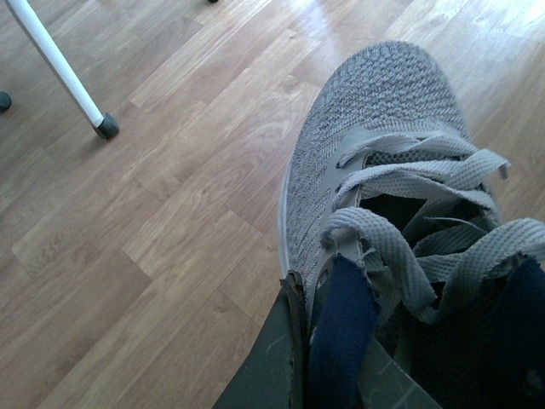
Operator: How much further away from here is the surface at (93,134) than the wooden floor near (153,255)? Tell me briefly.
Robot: 7.7 inches, approximately.
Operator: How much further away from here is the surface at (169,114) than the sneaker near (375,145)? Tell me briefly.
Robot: 28.5 inches, approximately.
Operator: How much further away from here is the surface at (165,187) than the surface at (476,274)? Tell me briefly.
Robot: 26.0 inches, approximately.
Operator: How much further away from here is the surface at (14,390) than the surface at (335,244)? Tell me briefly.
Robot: 20.6 inches, approximately.
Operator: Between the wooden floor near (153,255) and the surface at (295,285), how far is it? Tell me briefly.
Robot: 25.0 inches
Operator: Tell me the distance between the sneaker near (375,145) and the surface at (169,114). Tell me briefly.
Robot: Approximately 31.8 inches.
